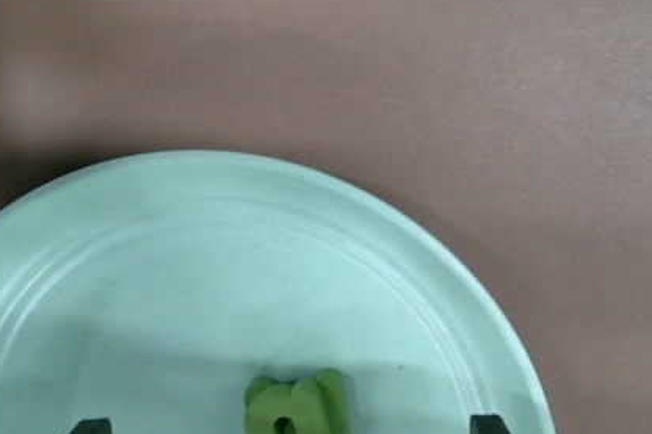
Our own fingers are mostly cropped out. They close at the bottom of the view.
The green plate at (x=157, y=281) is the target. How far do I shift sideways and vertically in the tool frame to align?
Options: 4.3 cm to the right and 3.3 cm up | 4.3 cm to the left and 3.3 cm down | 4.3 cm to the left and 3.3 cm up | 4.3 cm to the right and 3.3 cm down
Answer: 4.3 cm to the left and 3.3 cm up
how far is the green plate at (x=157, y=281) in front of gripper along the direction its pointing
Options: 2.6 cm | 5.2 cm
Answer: 2.6 cm
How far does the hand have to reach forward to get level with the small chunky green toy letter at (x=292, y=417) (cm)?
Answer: 1.0 cm.
